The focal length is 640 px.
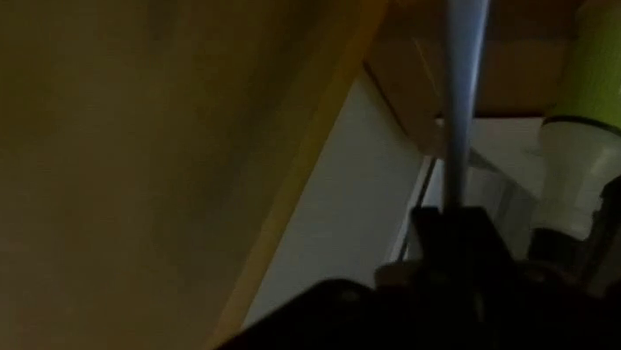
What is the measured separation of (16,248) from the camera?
31.5 cm

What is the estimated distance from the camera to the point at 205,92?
40.1 cm

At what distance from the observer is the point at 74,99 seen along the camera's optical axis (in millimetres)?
319

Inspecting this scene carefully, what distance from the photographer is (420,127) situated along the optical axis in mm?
890

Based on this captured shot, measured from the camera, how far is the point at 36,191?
31.5 cm

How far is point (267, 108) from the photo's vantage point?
466 millimetres

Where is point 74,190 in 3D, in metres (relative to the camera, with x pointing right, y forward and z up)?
(-0.121, 0.336, -0.008)

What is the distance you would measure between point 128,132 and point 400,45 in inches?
15.43

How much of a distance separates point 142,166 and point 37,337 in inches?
4.13

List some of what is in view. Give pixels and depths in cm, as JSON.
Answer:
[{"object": "green-labelled bottle", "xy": [613, 67], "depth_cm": 44.2}]

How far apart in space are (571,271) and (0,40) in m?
0.372

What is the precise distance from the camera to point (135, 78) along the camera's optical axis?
0.348 m

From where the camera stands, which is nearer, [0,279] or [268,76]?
[0,279]

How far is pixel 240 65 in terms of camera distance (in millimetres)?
422

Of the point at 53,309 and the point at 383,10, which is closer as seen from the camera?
the point at 53,309

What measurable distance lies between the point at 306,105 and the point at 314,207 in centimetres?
29.0

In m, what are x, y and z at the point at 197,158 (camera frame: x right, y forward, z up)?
(-0.072, 0.414, 0.010)

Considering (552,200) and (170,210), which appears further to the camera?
(552,200)
